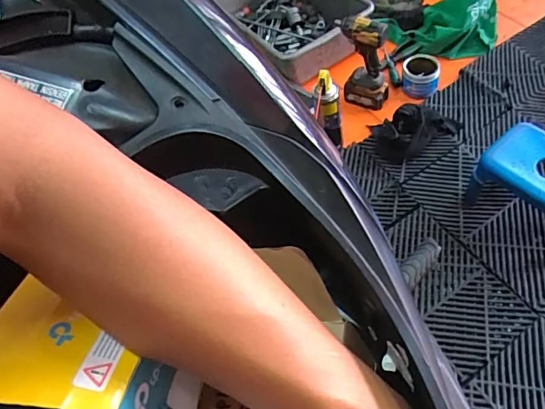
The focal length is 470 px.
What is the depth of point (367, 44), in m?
1.194
